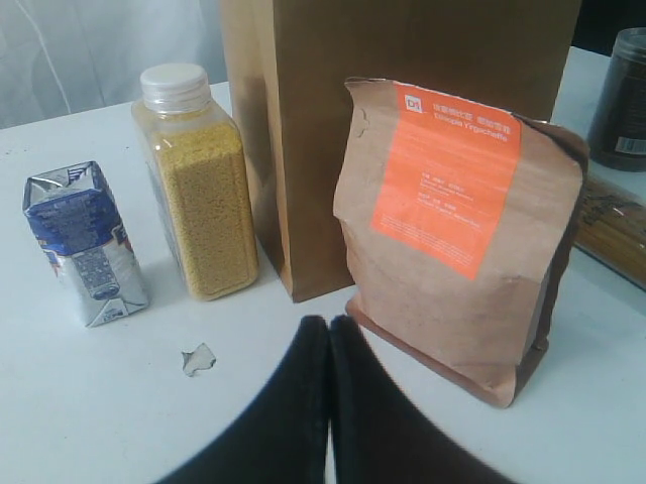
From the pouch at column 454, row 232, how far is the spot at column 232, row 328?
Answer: About 0.175 m.
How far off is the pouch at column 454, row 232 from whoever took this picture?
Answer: About 0.251 m.
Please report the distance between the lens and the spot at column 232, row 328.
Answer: About 0.347 m.
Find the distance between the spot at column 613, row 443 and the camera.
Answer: About 0.274 m.
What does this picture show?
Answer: A white surface holds a small blue-and-white carton, a clear bottle of yellow grains, a large brown box, a brown paper bag with an orange label and a dark jar, with a dark gripper at the bottom edge.
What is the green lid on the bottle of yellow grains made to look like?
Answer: The lid is white, not green.
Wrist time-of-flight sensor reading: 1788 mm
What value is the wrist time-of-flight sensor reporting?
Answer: The wrist time-of-flight sensor reads 1788 mm.
